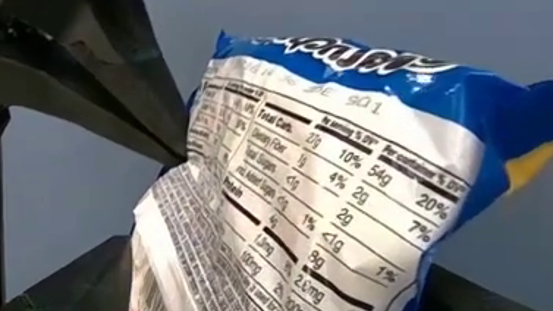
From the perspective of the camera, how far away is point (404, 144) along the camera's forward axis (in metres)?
0.077

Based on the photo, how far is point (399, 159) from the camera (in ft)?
0.251

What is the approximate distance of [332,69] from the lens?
0.314ft

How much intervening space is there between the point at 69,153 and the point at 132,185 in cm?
8.5

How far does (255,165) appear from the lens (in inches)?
3.99

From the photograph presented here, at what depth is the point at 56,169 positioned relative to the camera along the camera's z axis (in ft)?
0.955

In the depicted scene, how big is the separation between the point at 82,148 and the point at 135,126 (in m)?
0.143

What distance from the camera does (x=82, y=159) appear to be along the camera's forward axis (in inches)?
10.71

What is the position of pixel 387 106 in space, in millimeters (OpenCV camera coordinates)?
(18, -8, 81)

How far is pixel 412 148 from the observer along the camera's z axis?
0.075 meters

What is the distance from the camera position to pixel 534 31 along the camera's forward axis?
134mm

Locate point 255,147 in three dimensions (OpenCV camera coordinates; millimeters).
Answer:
(-5, -2, 103)

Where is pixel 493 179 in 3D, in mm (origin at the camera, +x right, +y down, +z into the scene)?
(30, 4, 73)

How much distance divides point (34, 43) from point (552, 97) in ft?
0.478

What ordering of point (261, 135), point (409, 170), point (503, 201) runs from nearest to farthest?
1. point (409, 170)
2. point (261, 135)
3. point (503, 201)

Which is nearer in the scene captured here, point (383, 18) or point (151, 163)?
point (383, 18)

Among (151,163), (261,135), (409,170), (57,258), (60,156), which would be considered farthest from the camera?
(60,156)

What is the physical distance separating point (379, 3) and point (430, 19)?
0.021 metres

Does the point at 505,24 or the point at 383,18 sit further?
the point at 383,18

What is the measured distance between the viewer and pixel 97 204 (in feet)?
0.799

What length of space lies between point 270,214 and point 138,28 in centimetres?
9.3

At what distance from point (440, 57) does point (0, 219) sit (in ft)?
1.028
